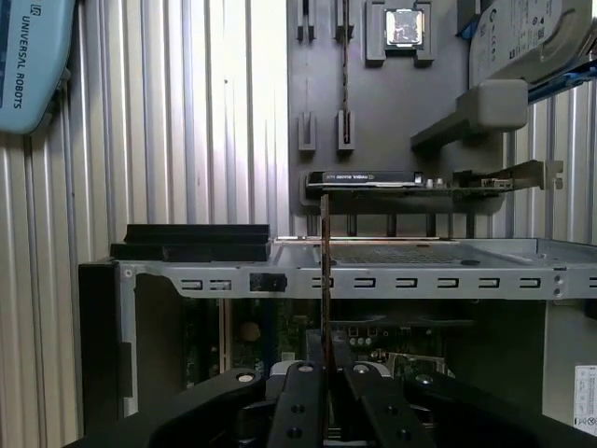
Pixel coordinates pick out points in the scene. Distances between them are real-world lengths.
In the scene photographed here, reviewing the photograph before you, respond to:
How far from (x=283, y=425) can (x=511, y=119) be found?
0.707 ft

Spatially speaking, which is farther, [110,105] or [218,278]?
[110,105]

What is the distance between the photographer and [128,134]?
13.99 inches

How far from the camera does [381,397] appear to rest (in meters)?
0.099

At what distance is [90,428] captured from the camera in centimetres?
20.1

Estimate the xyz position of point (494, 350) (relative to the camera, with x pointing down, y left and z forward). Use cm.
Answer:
(8.9, -14.3, 26.6)

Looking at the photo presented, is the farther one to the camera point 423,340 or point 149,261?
point 423,340

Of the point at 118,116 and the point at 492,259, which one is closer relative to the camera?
the point at 492,259

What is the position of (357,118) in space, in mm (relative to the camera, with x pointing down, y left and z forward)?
(-105, -56, 351)

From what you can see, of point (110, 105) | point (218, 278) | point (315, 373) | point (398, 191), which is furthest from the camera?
point (110, 105)

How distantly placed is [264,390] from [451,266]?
135 mm

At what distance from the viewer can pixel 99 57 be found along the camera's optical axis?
352mm

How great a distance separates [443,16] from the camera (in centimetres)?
34.5

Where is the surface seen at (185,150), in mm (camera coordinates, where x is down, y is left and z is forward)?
(-75, 110, 356)

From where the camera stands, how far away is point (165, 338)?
31.6 centimetres

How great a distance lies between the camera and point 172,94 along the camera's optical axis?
0.354 meters

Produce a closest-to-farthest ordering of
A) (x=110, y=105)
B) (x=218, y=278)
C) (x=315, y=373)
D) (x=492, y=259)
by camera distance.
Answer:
(x=315, y=373)
(x=218, y=278)
(x=492, y=259)
(x=110, y=105)

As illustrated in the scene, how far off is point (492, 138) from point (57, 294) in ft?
1.489

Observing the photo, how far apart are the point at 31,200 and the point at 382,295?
0.355m

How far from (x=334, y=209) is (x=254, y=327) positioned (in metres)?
0.136

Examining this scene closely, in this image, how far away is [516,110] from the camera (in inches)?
8.51

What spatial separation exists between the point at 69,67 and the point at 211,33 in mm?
141

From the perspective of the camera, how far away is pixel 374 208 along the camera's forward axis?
360mm
